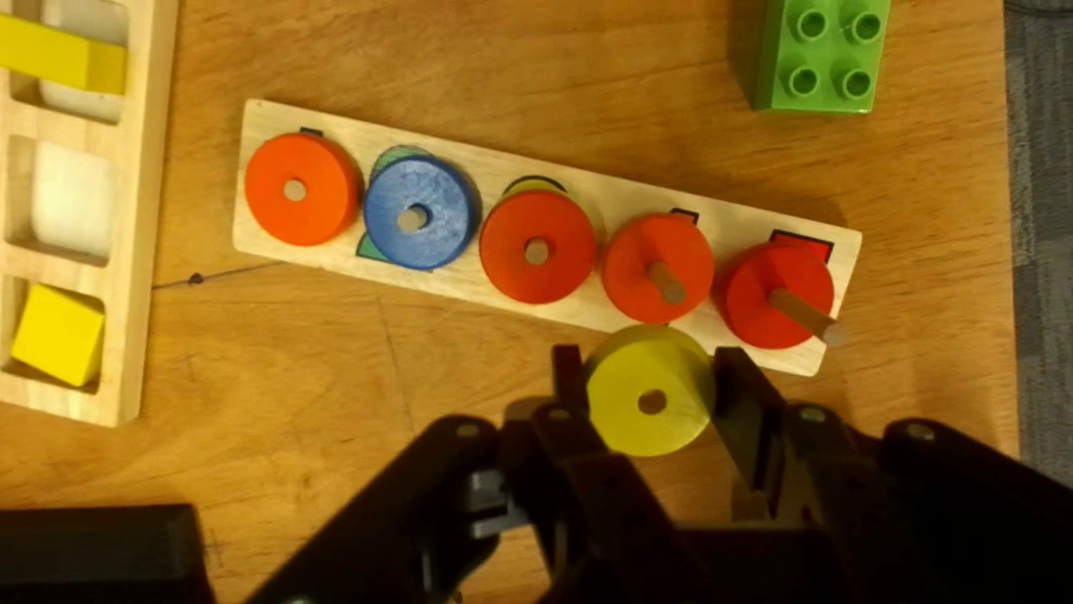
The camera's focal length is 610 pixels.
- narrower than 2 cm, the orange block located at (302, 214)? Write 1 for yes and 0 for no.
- 0
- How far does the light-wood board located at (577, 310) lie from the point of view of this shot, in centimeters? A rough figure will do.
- 22 cm.
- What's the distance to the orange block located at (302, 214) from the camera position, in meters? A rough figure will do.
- 0.21 m.
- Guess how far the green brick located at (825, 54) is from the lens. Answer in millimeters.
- 189 mm.
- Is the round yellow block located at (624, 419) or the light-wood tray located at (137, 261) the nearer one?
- The round yellow block.
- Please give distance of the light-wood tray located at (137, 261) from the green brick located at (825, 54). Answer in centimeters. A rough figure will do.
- 25 cm.
